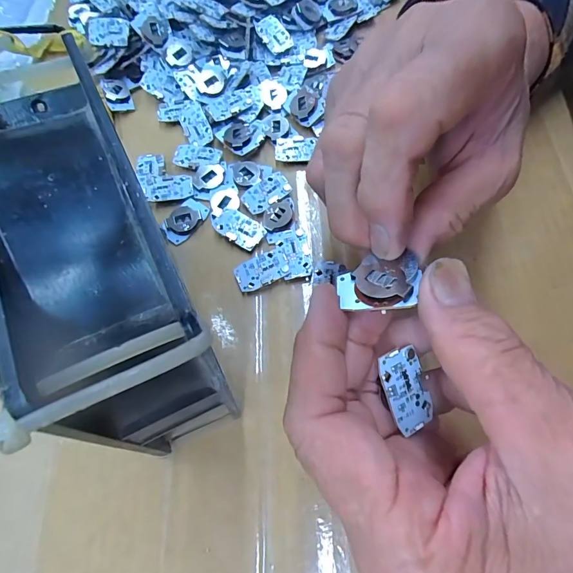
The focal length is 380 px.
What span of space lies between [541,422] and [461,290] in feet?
0.142

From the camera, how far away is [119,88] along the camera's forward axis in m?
0.269

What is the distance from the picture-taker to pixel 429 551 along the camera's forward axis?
0.087 m

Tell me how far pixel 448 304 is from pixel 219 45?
0.253m

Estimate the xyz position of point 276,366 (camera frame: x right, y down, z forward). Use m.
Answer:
(-0.005, 0.041, 0.197)

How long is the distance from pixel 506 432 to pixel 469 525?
2.4cm

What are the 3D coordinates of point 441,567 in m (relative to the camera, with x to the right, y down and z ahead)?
(0.035, 0.063, 0.085)

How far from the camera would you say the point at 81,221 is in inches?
3.71

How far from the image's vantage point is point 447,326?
0.375ft

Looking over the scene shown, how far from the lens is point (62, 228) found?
3.67 inches

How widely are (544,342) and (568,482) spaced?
125 mm

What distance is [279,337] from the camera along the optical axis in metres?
0.203

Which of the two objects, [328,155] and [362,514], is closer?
[362,514]

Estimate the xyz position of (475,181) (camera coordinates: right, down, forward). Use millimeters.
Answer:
(71, -40, 144)

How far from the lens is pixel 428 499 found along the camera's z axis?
96 mm

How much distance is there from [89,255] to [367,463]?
8.8cm

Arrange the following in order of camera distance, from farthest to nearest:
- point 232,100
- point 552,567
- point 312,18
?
point 312,18 > point 232,100 > point 552,567

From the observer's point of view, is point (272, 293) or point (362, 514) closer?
point (362, 514)

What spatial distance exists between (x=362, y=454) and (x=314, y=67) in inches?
10.42

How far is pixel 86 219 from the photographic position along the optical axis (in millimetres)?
94

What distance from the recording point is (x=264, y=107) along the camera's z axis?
0.847ft

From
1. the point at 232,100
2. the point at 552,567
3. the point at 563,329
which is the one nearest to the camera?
the point at 552,567

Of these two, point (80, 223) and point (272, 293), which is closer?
point (80, 223)
